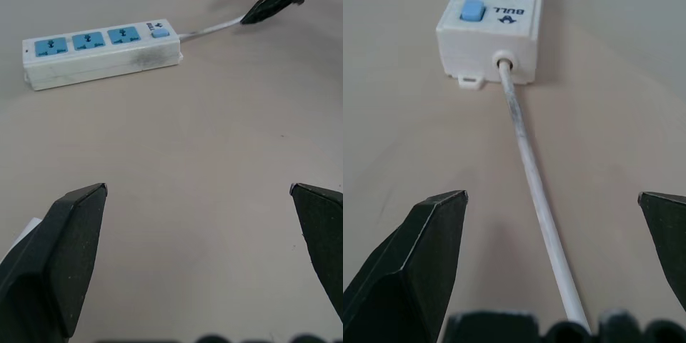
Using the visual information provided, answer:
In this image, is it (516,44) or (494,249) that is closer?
(494,249)

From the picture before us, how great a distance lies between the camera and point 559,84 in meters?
0.196

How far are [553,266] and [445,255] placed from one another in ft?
0.194

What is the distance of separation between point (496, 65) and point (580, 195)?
99mm

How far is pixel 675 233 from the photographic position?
3.04 inches

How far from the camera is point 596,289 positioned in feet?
0.389

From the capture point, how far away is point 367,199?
14.2cm

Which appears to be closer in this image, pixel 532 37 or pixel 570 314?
pixel 570 314

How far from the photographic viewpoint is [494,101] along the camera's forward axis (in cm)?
18.3

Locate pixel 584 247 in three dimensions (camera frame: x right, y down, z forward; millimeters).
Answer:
(33, 36, 130)

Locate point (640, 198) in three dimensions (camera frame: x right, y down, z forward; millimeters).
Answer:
(46, 10, 101)

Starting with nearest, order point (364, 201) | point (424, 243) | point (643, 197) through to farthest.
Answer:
point (424, 243), point (643, 197), point (364, 201)

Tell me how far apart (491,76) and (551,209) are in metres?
0.100

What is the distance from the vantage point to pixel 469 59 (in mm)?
180

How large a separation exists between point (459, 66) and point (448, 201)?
126 mm

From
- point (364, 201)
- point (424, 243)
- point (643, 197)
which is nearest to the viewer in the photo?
point (424, 243)

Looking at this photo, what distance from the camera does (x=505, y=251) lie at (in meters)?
0.126

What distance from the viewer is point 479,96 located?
18.5 cm

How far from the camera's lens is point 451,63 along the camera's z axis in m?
0.183

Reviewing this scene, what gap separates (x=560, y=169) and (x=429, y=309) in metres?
0.104

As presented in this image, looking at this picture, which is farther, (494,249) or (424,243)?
(494,249)

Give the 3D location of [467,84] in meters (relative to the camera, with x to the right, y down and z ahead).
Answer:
(-0.031, -0.057, 0.187)
